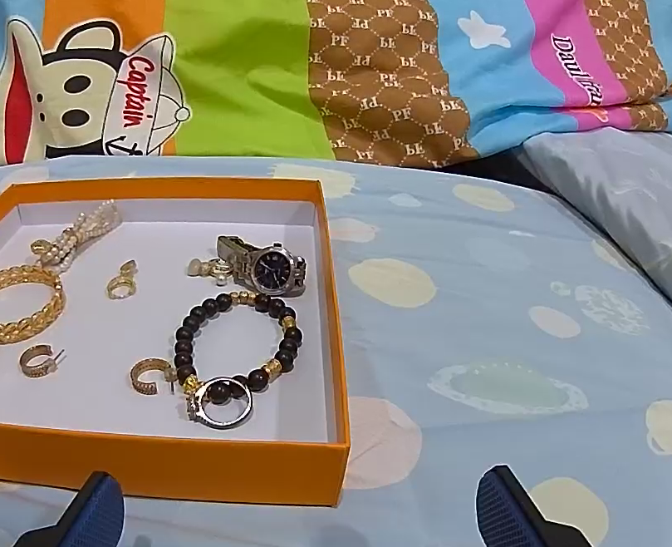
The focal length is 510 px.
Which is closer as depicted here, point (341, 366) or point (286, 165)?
point (341, 366)

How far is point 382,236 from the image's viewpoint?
0.33 metres

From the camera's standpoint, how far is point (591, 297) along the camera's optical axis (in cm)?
29.3

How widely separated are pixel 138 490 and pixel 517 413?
0.15 m

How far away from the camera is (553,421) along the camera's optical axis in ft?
0.66

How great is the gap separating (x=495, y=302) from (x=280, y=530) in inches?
7.03

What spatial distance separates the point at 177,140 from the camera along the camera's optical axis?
46.9cm

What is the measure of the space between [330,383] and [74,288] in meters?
0.15

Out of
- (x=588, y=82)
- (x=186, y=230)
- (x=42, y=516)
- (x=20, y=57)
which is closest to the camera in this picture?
(x=42, y=516)

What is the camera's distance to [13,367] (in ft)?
0.64

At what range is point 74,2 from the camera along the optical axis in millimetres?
432

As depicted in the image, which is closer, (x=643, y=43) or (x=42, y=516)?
(x=42, y=516)

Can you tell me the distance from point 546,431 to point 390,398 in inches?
2.67

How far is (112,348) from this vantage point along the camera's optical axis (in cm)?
21.2

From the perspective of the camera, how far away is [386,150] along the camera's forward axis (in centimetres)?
50.1

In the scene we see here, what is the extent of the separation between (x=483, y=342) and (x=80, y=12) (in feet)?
1.61

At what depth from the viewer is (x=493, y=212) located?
0.38 metres

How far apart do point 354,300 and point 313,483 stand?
0.409 ft

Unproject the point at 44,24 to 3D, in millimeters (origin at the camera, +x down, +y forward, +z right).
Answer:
(-264, 417, -284)

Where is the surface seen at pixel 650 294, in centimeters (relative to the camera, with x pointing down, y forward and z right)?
(0.7, 30.8, 21.7)

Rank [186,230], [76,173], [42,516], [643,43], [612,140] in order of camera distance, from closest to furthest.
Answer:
[42,516] < [186,230] < [76,173] < [612,140] < [643,43]

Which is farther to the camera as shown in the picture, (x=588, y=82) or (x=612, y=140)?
(x=588, y=82)

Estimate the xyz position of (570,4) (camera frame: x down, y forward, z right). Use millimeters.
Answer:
(-374, 582, 319)
